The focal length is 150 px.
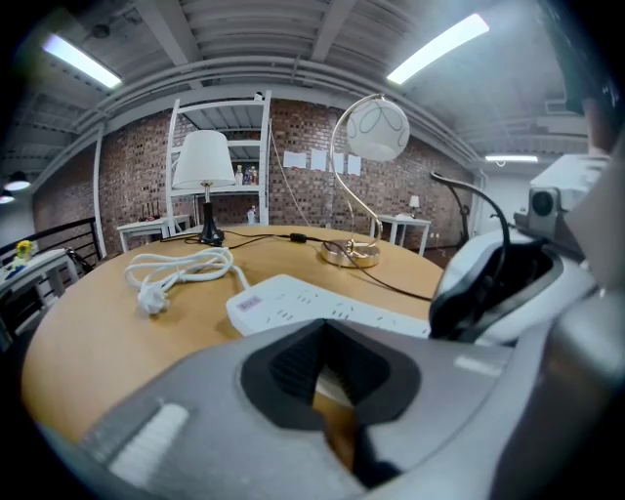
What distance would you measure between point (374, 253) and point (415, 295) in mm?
132

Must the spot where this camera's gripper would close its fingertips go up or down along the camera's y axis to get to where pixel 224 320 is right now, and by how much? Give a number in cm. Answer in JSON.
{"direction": "down", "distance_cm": 2.6}

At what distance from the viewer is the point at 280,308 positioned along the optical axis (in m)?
0.129

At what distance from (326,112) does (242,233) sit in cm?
202.3

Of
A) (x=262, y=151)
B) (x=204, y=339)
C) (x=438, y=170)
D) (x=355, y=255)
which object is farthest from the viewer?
(x=438, y=170)

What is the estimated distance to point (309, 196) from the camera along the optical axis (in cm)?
182.9

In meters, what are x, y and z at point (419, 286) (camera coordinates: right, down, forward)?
(0.179, 0.067, 0.221)

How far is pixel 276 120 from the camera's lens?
1.416m

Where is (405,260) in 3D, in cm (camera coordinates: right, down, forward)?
(23.2, 3.1, 34.8)

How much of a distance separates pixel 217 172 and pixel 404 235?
284.5 cm

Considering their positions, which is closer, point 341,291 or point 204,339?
point 204,339

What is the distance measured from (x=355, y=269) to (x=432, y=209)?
328.0cm

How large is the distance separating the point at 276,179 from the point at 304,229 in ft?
4.249

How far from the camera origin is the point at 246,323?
0.107 meters

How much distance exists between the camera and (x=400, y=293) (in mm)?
202

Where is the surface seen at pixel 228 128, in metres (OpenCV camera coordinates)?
(-1.031, -1.397, 1.260)

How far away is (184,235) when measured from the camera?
501 mm

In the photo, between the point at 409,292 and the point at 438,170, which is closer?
the point at 409,292

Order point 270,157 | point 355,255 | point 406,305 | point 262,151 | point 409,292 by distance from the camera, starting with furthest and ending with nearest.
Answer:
point 270,157 → point 262,151 → point 355,255 → point 409,292 → point 406,305

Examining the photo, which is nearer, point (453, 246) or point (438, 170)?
point (438, 170)

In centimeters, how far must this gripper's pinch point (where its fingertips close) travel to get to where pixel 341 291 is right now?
10.3

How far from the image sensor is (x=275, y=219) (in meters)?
1.805

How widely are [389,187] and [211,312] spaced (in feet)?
8.369

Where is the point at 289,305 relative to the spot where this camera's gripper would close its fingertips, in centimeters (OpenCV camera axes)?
(-3.4, 0.1, 2.4)

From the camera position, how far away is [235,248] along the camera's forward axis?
0.372 meters

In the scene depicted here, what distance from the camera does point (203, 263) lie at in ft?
0.850

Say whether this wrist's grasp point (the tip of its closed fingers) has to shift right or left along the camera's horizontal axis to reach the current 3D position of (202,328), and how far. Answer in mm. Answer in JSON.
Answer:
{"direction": "left", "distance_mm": 127}
